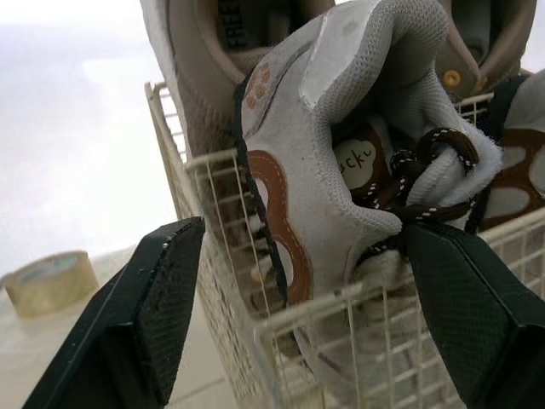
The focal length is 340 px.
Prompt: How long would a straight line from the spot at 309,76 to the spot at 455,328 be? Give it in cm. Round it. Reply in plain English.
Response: The actual distance between the spot at 309,76 and the spot at 455,328 is close to 7 centimeters.

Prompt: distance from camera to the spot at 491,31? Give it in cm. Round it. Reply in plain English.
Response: The estimated depth of the spot at 491,31 from the camera is 21 centimeters.

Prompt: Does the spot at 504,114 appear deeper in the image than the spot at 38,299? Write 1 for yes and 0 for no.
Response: 0

